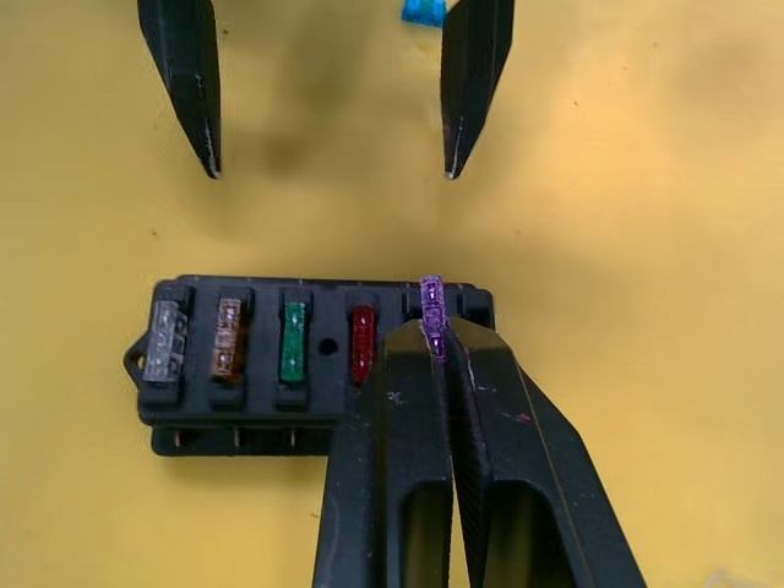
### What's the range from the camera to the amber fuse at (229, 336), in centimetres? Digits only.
11.4

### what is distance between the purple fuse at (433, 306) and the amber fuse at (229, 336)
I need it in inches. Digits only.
1.9

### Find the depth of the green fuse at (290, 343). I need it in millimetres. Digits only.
115

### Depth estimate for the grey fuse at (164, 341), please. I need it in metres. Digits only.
0.112

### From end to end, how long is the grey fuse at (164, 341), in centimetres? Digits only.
2.0

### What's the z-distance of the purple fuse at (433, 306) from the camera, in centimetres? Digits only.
10.4

